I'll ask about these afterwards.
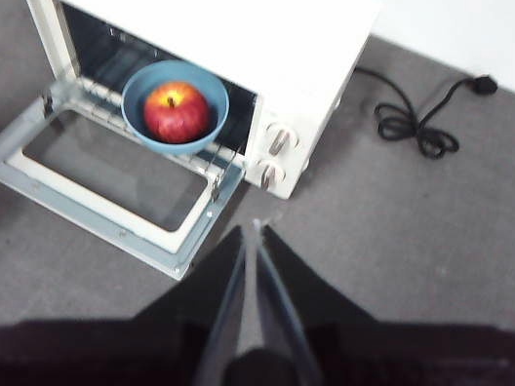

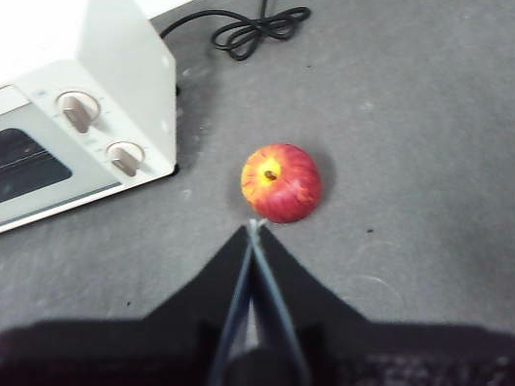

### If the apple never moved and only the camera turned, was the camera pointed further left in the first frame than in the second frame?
no

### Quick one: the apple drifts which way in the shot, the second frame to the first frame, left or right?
left

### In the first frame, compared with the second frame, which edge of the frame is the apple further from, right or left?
right

